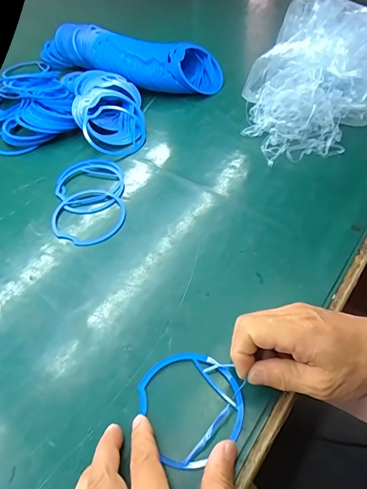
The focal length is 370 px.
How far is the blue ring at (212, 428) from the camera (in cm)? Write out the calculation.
Edges: (191, 352), (191, 470)
True size ≈ 10.2 cm
Apparent size = 470 - 352 = 118 px
Depth = focal length * true size / apparent size = 370 * 10.2 / 118 = 32.0 cm
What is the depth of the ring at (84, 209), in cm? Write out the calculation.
Edges: (51, 218), (125, 218)
True size ≈ 9.7 cm
Apparent size = 125 - 51 = 74 px
Depth = focal length * true size / apparent size = 370 * 9.7 / 74 = 48.5 cm
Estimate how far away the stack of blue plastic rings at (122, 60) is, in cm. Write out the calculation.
Edges: (43, 45), (223, 78)
True size ≈ 34.6 cm
Apparent size = sqrt((223 - 43)^2 + (78 - 45)^2) = 183 px
Depth = focal length * true size / apparent size = 370 * 34.6 / 183 = 70.0 cm
